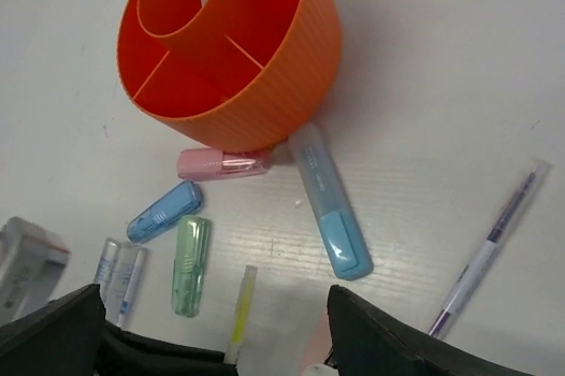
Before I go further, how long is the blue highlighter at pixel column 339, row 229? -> 12 cm
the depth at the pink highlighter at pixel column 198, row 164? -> 36 cm
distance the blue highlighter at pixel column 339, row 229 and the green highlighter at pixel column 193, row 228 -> 13 cm
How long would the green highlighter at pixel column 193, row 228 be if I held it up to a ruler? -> 8 cm
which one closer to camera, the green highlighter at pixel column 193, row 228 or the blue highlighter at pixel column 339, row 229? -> the blue highlighter
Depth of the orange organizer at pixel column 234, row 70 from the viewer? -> 28 cm
